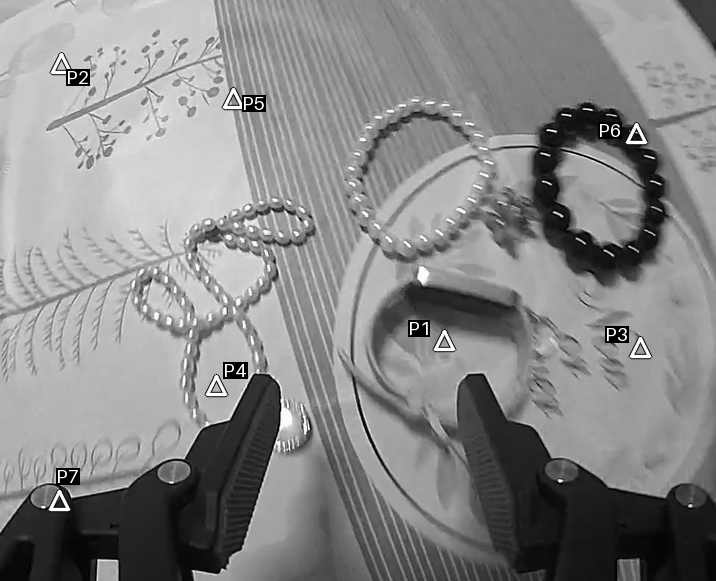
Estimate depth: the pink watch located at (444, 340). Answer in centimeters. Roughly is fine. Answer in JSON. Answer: {"result_cm": 18}
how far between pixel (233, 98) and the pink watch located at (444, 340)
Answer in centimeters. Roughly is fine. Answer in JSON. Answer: {"result_cm": 15}
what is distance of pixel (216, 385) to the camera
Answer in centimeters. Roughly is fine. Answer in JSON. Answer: {"result_cm": 17}
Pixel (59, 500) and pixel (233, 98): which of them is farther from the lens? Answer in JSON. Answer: {"result": "pixel (233, 98)"}
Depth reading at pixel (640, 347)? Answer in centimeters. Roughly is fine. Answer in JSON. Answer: {"result_cm": 19}
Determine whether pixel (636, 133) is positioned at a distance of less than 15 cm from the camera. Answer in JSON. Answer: {"result": false}
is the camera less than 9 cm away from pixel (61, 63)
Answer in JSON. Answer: {"result": false}
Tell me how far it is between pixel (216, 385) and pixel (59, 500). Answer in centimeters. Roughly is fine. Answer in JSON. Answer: {"result_cm": 11}
